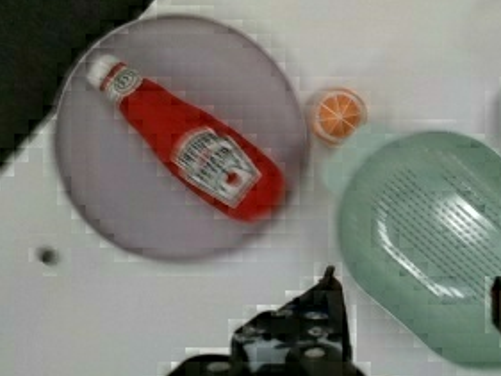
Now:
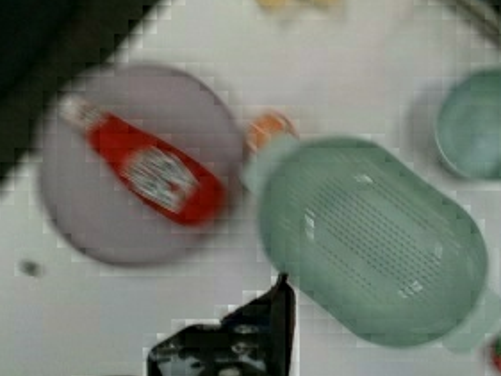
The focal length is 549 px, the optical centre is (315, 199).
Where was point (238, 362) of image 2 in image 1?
on the gripper
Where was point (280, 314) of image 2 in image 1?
on the gripper
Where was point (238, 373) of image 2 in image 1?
on the gripper
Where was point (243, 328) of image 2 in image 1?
on the gripper
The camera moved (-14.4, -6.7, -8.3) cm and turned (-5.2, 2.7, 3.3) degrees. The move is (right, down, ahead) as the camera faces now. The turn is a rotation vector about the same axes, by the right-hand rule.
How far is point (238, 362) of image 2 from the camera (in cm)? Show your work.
In image 1: it moves with the camera, so can't triangulate
Estimated depth ~ 10.5 cm
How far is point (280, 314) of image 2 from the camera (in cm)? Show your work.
In image 1: it moves with the camera, so can't triangulate
Estimated depth ~ 13.2 cm
